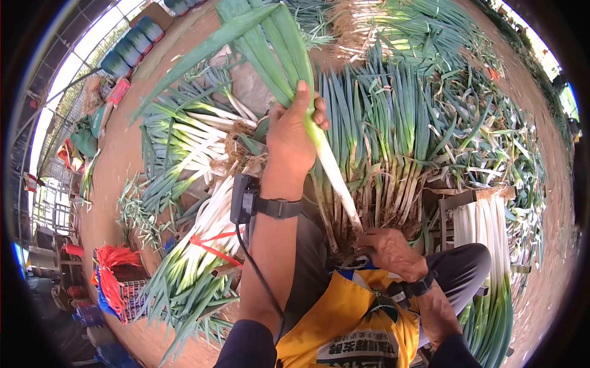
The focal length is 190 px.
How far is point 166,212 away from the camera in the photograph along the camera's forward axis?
0.91m

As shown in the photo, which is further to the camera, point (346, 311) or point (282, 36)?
point (346, 311)

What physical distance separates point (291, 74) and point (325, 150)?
0.409ft

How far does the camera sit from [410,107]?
69.4cm

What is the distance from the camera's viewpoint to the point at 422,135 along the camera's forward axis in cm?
66.9

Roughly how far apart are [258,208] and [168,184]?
0.90m

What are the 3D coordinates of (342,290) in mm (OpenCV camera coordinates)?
(94, 225, 350)

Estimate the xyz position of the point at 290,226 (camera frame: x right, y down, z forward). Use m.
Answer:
(-0.011, 0.059, 0.264)

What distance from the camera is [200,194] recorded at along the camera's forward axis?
2.936ft

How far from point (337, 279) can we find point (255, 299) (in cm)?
17.8

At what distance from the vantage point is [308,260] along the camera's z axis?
0.32 m

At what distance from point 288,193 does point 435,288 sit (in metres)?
0.34

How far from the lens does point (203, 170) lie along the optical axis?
839 millimetres

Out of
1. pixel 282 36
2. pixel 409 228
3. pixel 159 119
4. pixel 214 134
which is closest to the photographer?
pixel 282 36

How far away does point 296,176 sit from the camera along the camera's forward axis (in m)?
0.24

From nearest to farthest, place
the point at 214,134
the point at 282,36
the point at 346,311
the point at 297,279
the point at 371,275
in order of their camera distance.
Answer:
the point at 282,36, the point at 297,279, the point at 346,311, the point at 371,275, the point at 214,134

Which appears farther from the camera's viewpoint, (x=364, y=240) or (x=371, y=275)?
(x=371, y=275)

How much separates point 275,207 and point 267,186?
29 mm

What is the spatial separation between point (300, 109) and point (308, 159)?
6.7 centimetres

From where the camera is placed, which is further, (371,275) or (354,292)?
(371,275)

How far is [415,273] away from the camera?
0.28 metres

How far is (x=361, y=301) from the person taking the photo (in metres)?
0.35

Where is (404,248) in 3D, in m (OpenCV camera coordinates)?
(0.206, 0.122, 0.309)
